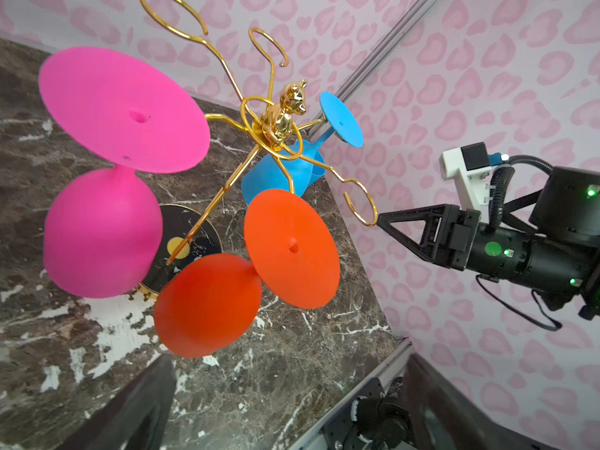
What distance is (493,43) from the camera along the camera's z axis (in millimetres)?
610

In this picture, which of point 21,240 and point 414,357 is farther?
point 21,240

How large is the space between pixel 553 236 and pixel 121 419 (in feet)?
1.233

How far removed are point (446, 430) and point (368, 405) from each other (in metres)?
0.493

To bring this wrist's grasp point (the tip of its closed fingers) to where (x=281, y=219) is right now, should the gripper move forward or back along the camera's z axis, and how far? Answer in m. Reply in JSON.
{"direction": "forward", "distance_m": 0.067}

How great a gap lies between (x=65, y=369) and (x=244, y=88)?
672mm

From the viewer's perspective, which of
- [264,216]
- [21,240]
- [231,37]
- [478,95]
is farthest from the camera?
[478,95]

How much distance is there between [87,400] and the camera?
277 millimetres

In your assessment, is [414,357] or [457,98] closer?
[414,357]

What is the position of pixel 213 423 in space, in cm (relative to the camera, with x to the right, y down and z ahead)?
(-12.3, 26.2, 34.9)

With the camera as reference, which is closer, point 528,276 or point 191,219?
point 528,276

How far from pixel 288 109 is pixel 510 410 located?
2.682 feet

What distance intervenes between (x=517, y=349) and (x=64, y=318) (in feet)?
2.839

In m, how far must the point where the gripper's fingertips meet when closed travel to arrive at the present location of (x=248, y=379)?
0.372

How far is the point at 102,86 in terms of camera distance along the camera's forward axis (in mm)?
122

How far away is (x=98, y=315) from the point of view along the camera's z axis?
315mm

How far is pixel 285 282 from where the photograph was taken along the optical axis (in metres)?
0.141

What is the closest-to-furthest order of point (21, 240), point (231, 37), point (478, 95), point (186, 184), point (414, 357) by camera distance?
point (414, 357) < point (21, 240) < point (186, 184) < point (231, 37) < point (478, 95)

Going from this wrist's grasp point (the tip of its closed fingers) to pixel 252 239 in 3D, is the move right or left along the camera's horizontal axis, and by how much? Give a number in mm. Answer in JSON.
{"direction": "left", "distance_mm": 20}

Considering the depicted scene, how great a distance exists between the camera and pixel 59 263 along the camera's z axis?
0.596 ft

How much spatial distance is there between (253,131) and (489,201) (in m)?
0.287

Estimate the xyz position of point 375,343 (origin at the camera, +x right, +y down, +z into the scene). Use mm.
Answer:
(188, 281, 652)

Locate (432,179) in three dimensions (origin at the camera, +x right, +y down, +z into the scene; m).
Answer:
(0.362, -0.118, 0.714)

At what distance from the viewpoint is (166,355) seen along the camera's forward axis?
13.59 inches

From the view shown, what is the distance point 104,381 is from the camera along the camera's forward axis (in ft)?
0.958

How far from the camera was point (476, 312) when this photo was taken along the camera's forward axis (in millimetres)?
660

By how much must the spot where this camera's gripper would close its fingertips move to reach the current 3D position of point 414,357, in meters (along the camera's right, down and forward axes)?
(0.046, -0.007, -0.003)
